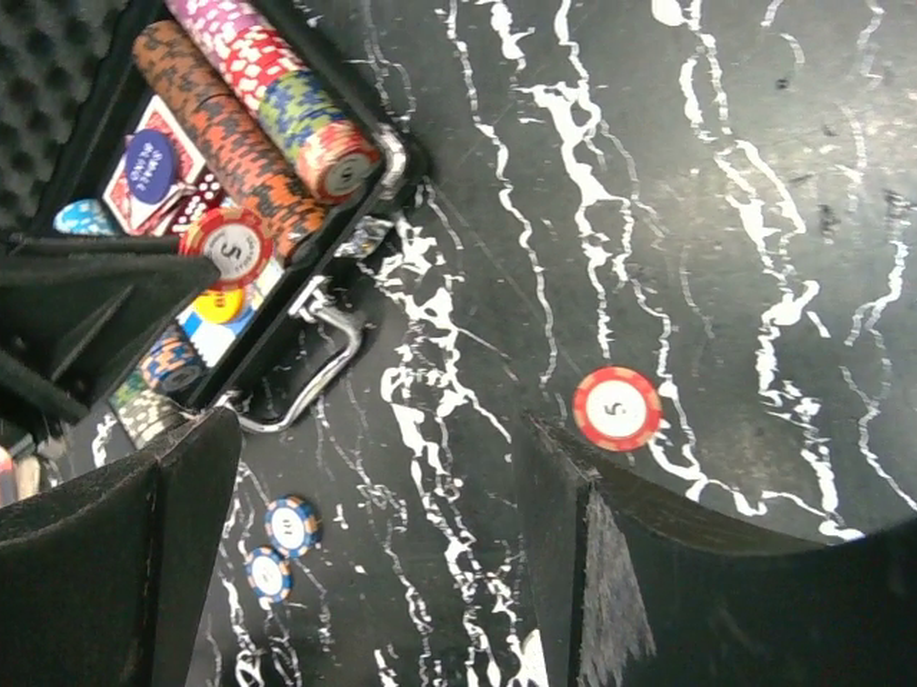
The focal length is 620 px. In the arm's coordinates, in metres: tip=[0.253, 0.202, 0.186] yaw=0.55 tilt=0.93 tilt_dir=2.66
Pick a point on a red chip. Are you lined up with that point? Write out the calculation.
Red chip: at (615, 407)
Where the gripper would land if it went straight down: (592, 349)
Gap right in the image: about 0.012 m
Gap up in the image: about -0.027 m
Image right, in the arm's axes = (cos(yaw), sin(yaw)) = (cos(0.55), sin(0.55)) = (0.853, 0.523)
Image up, in the arm's axes = (-sin(yaw), cos(yaw)) = (-0.523, 0.853)
Move = gap right * image right + gap up * image up = 0.012 * (0.853, 0.523) + (-0.027) * (-0.523, 0.853) = (0.024, -0.017) m
Target = tip + move = (0.253, 0.202) + (0.024, -0.017) = (0.277, 0.185) m
Distance to move = sqrt(0.024^2 + (-0.017)^2) = 0.029 m
Lined up (within 0.02 m)? 0.029 >= 0.02, so no
